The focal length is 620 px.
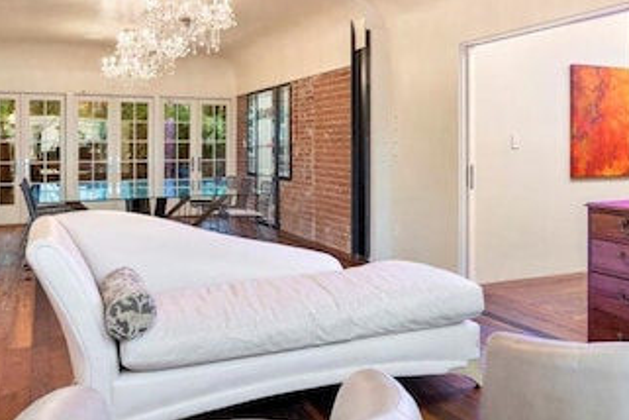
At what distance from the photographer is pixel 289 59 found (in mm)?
7584

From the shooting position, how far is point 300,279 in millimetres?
2974

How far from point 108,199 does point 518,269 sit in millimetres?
3906

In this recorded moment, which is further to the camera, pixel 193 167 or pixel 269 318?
pixel 193 167

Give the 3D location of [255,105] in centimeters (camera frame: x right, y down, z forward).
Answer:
(-85, -156, 897)

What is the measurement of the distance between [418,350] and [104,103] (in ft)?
24.6

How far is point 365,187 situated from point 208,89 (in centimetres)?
458

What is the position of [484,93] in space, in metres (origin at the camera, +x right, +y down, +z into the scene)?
(1.40, -0.96, 4.94)

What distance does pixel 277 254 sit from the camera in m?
3.35

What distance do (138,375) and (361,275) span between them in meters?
1.11

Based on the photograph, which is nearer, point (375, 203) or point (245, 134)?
point (375, 203)

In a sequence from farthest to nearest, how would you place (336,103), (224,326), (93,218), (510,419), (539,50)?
(336,103), (539,50), (93,218), (224,326), (510,419)

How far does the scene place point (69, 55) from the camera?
28.7 feet

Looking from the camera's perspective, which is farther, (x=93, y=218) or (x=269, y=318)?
(x=93, y=218)

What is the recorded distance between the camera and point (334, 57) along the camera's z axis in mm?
6507

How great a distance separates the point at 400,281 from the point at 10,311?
2.90m

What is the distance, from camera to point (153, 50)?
5546mm

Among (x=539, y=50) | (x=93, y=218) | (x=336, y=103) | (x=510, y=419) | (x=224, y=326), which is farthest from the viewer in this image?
(x=336, y=103)

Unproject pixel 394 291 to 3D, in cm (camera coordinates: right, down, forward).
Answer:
(36, 35, 279)

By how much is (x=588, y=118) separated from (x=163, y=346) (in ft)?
14.5

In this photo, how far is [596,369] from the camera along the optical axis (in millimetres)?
1467

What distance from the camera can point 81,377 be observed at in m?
2.37

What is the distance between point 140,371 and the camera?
2.39m
